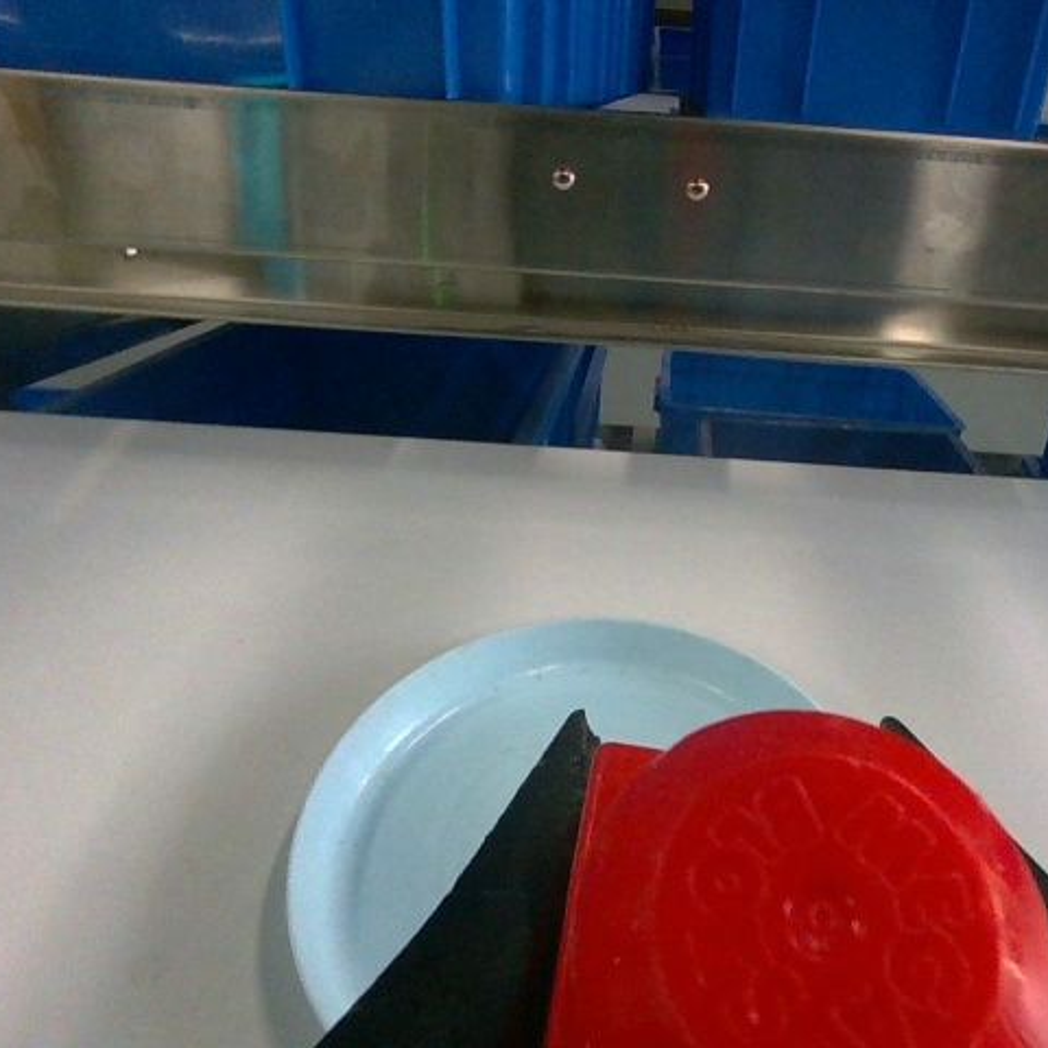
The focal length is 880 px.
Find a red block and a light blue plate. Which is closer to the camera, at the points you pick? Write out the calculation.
Red block: at (813, 896), depth: about 6.2 cm
Light blue plate: at (444, 811), depth: about 29.3 cm
Compare the depths: 6.2 < 29.3
Closer to the camera: red block
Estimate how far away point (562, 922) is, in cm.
6.4
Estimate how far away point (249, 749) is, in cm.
31.4
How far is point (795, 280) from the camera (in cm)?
39.7
